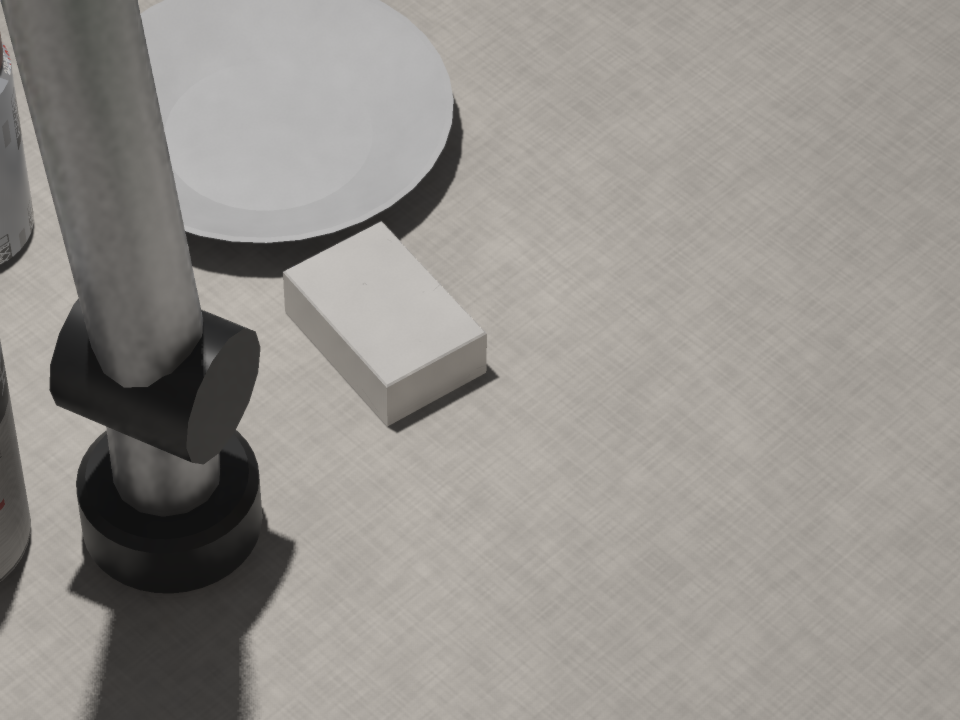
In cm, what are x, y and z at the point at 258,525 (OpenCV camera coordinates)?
(-9.0, 6.7, 122.4)

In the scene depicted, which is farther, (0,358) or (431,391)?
(431,391)

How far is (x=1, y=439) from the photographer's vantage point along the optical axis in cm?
116.0

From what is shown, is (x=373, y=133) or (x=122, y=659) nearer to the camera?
(x=122, y=659)

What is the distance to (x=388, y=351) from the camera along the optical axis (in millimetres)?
1263

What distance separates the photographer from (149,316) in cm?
109.6

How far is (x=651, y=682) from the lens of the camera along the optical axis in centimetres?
119.1

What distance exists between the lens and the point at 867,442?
1270mm

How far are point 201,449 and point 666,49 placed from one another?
37.7cm

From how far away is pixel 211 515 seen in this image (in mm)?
1197

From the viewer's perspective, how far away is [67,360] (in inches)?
44.95

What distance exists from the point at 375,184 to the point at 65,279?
14.3 centimetres

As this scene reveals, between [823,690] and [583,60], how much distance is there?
0.361m

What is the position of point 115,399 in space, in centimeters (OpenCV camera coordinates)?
(-13.7, 1.5, 113.9)

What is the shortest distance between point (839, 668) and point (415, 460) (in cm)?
19.8

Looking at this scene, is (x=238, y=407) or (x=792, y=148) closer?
(x=238, y=407)

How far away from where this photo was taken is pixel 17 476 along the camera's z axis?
119.1cm
